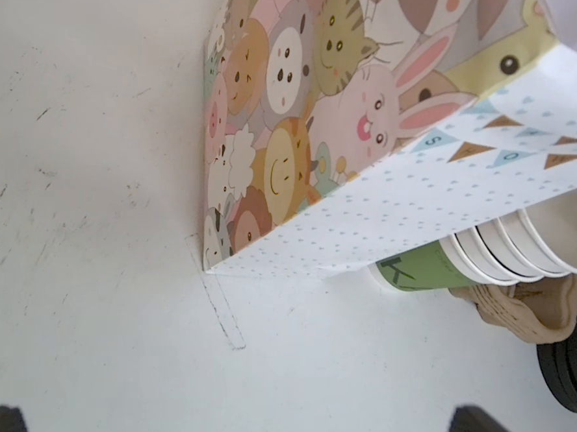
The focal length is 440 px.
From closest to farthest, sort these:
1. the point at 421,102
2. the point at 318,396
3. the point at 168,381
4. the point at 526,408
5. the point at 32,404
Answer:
the point at 421,102 < the point at 32,404 < the point at 168,381 < the point at 318,396 < the point at 526,408

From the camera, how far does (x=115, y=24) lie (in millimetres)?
360

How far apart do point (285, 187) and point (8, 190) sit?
0.20 metres

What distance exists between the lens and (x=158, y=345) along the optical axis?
30.5cm

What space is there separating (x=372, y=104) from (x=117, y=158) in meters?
0.23

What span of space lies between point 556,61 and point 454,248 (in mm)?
191

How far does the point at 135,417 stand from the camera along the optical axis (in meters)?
0.28

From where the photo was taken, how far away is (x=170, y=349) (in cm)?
30.8

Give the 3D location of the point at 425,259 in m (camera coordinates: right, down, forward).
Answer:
(0.098, 0.028, 0.336)

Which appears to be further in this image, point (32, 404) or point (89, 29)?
point (89, 29)

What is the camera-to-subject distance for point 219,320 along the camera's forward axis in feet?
1.09

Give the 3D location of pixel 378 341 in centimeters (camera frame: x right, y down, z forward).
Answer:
(7.5, 10.1, 39.8)

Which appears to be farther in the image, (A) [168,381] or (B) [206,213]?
(B) [206,213]

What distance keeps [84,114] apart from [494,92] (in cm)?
29.5

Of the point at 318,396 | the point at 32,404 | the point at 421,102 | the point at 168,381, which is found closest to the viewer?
the point at 421,102

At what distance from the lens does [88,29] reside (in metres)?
0.35

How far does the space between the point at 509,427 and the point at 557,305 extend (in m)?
0.12

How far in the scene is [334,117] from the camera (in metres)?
0.20

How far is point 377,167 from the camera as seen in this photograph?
0.589ft

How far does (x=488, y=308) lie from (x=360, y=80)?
295 millimetres

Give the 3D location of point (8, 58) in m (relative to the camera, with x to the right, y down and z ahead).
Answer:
(-0.217, -0.114, 0.306)

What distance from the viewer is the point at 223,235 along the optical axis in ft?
0.99

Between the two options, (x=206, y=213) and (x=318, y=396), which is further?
(x=318, y=396)
